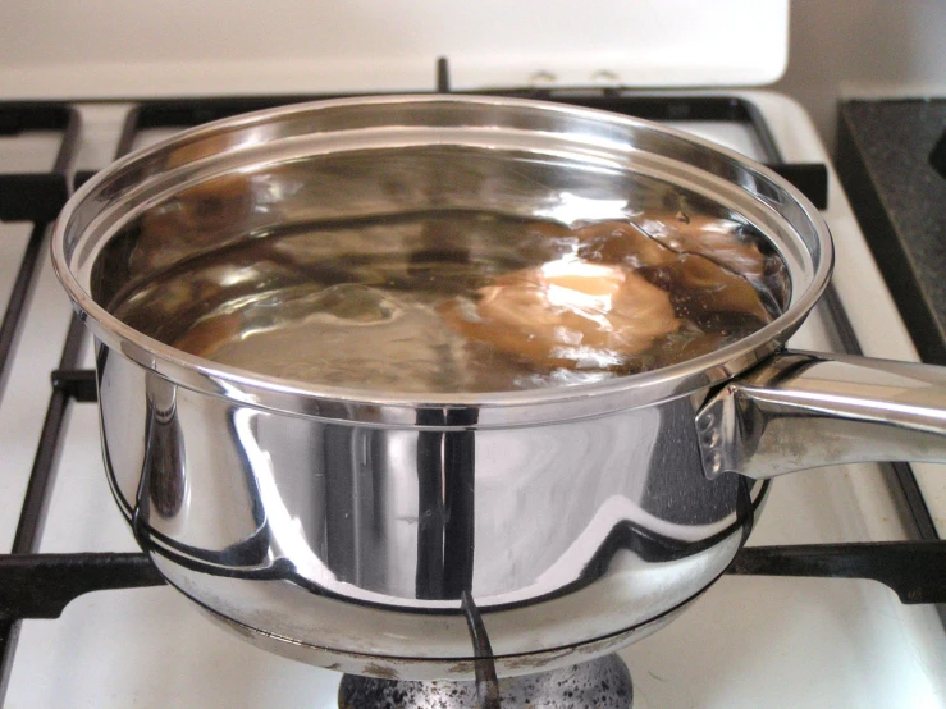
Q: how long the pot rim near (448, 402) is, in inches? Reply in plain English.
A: About 6.6 inches.
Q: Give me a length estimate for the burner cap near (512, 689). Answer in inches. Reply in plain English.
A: 3.1 inches or so.
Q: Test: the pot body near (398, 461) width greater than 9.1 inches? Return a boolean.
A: False
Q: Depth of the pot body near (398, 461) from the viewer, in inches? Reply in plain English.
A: Estimated at 14.0 inches.
